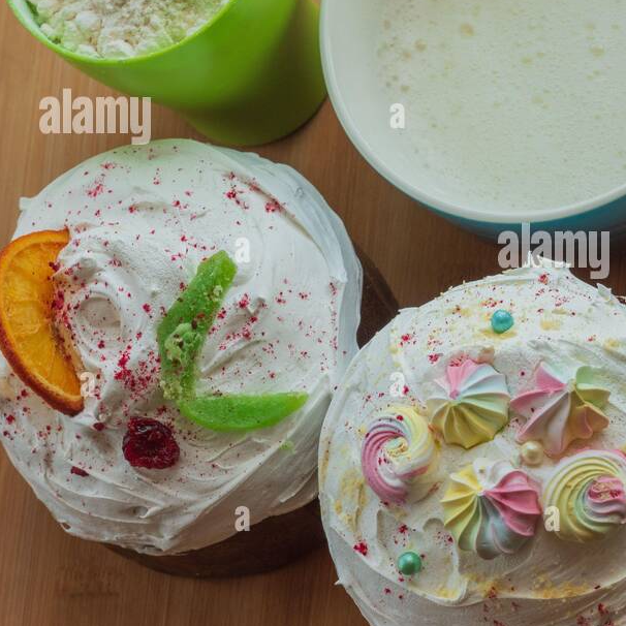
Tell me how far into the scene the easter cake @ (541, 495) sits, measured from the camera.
49.9 centimetres
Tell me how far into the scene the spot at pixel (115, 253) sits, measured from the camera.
54.2 centimetres
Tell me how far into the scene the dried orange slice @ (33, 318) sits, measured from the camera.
54.3 centimetres
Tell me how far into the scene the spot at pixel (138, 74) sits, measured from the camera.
55.3 centimetres
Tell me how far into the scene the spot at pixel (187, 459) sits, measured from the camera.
54.5 centimetres
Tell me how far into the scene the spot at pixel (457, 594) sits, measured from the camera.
50.8 centimetres
